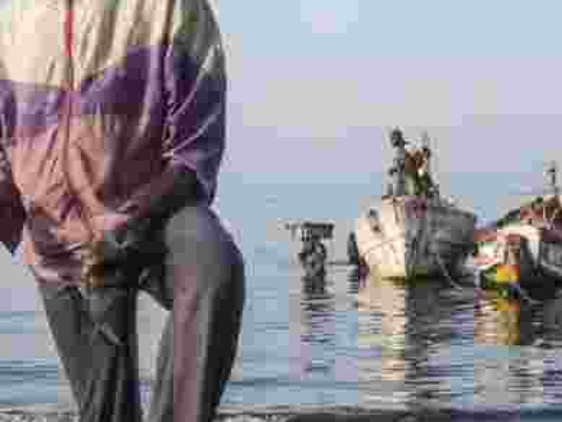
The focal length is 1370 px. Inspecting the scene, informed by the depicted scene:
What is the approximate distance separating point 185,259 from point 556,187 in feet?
157

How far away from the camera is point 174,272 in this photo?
4352 mm

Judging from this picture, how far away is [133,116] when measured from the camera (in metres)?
4.51

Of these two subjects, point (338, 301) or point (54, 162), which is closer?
point (54, 162)

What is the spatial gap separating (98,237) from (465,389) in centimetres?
1840

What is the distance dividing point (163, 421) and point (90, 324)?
1.59ft

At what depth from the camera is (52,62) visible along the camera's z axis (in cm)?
460

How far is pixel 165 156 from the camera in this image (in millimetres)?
4473

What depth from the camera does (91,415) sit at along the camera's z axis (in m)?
4.69

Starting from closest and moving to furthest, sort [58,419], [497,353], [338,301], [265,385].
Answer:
[58,419] → [265,385] → [497,353] → [338,301]

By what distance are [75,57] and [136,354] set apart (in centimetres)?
104

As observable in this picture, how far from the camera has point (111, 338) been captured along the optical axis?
458 centimetres

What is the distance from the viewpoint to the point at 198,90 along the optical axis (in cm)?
445

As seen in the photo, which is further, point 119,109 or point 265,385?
point 265,385

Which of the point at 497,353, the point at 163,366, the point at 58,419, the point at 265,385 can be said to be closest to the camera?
the point at 163,366

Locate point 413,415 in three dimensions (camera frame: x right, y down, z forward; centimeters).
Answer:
(174, 268, 1795)

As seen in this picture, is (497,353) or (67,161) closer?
(67,161)

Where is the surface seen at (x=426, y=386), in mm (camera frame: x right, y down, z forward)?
(2417, 2909, 22702)

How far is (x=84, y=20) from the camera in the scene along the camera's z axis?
4.56 metres

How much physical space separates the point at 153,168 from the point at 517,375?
67.8 feet

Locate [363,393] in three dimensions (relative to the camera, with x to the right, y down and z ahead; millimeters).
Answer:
(1310, 2908, 21783)

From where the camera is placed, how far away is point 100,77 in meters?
4.52

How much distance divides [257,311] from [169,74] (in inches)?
1527
